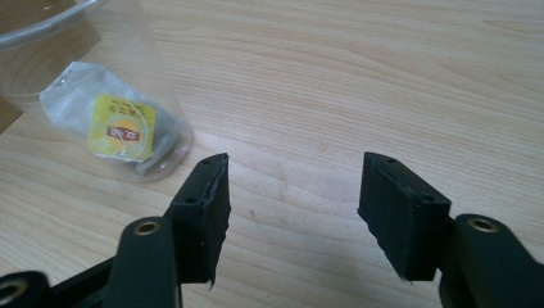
Weighing pixel (208, 291) against pixel (144, 181) for camera distance, the nearer is pixel (208, 291).
Pixel (457, 271) is at a depth of 0.062 meters.
Along the camera's viewing axis, pixel (103, 45) is 0.230 meters out.
In the real scene, pixel (288, 276) and pixel (336, 104) are separated by 0.104 meters, point to point.
Pixel (288, 276) has a depth from the camera of 0.123 meters.
The camera sees pixel (123, 193) at a depth of 0.154 meters.
The scene depth at pixel (336, 104) is 0.173 meters.
